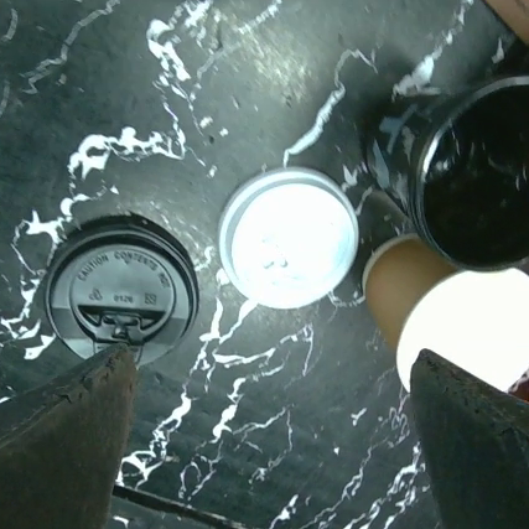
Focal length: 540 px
(1) Which is closer to the hand's fingertips, the black cup at 480,154 or the brown cup at 406,266?
Solution: brown cup
(2) fingers to the black lid how far
Measure in cm. Number only.
Solution: 18.5
